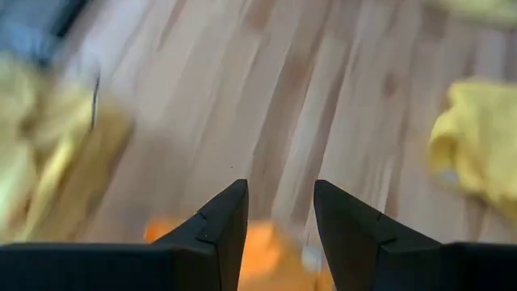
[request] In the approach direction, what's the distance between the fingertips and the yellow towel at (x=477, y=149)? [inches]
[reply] 7.9in
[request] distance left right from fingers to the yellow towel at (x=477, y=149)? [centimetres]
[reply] right: 25.5cm
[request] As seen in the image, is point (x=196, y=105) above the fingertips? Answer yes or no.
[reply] yes
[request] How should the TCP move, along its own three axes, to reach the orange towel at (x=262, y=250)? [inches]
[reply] left: 0.3in; down: 5.7in; forward: 5.1in
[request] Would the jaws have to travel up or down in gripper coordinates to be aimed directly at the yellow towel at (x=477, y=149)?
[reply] down
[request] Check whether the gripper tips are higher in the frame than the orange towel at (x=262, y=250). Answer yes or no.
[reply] yes
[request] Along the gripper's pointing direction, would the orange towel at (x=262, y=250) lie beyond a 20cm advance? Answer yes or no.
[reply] no
